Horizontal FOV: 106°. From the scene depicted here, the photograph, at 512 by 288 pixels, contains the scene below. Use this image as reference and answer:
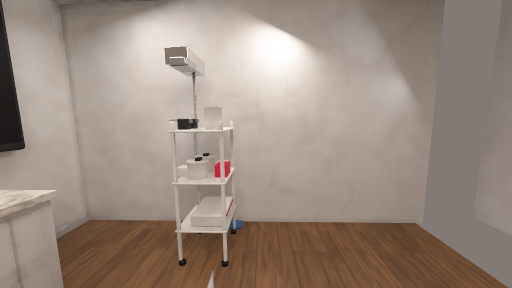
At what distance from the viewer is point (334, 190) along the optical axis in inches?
107.22

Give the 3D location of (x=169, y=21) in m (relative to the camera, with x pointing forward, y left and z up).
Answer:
(2.536, 1.118, 1.584)

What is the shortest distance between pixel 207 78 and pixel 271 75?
84.9 cm

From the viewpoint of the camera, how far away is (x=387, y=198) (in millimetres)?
2705

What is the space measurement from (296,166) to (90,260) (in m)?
2.57

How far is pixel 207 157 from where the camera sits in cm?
218.9

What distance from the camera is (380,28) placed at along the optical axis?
243.7cm

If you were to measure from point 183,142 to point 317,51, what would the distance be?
214.9cm

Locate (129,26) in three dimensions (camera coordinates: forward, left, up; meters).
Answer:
(2.565, 1.655, 1.537)

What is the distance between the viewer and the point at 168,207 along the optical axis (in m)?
2.86

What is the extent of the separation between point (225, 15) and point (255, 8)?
1.278 feet

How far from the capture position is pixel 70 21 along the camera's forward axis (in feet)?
8.50

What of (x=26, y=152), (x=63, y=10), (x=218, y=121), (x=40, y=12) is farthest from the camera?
(x=63, y=10)

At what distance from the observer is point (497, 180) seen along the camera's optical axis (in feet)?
8.41

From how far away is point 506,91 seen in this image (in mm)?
2461

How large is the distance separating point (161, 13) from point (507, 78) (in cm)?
444.6

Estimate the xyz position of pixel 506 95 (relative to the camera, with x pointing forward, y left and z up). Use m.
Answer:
(2.462, -3.145, 0.609)

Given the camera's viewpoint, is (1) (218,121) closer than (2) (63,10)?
Yes

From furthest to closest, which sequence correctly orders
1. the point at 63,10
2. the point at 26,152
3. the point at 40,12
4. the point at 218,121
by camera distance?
1. the point at 63,10
2. the point at 40,12
3. the point at 26,152
4. the point at 218,121

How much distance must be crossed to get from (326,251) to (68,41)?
4.20m

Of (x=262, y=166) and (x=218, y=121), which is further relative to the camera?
(x=262, y=166)

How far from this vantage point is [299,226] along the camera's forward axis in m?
2.69

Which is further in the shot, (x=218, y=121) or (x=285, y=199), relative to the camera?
(x=285, y=199)
